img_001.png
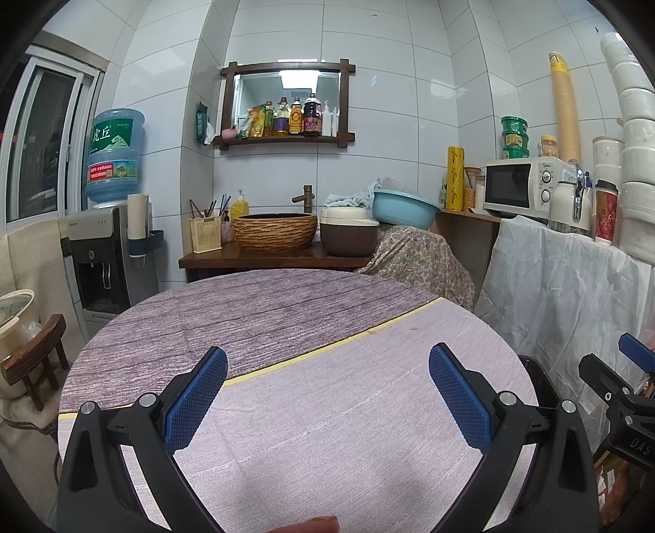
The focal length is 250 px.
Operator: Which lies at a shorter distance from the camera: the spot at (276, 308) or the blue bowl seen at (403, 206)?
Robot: the spot at (276, 308)
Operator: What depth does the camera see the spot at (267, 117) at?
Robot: 1.103 metres
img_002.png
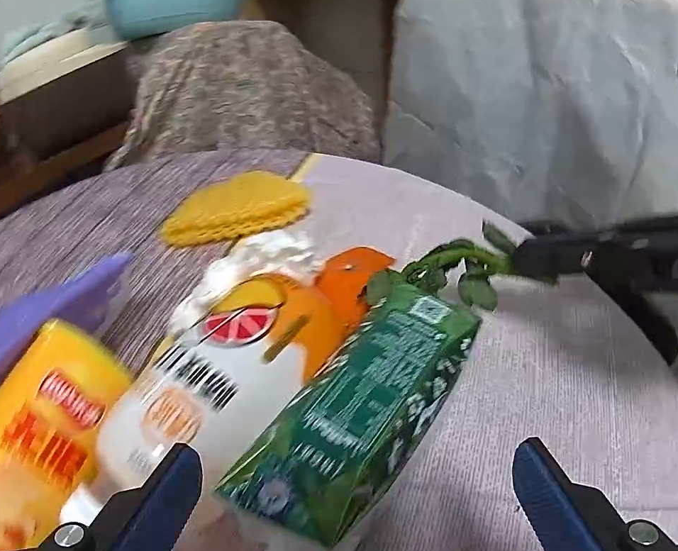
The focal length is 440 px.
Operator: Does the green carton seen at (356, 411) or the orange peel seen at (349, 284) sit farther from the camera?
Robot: the orange peel
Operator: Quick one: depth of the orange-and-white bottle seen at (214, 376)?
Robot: 0.150 metres
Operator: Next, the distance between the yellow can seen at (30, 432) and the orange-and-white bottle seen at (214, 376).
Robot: 0.082 metres
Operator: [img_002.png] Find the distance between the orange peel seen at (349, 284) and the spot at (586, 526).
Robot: 0.175 metres
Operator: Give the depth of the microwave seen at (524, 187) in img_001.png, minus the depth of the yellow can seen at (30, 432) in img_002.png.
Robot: 0.604 metres
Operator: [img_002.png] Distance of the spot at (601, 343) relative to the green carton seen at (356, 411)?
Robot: 0.164 metres
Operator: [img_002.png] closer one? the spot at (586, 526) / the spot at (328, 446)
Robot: the spot at (586, 526)
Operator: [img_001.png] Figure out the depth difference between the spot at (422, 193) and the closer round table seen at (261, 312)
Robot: 0.892 metres
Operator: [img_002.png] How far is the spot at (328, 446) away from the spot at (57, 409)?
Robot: 0.110 metres
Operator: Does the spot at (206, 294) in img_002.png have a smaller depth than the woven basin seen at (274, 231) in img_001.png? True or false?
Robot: true
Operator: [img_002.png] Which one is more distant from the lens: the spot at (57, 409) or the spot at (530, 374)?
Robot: the spot at (530, 374)
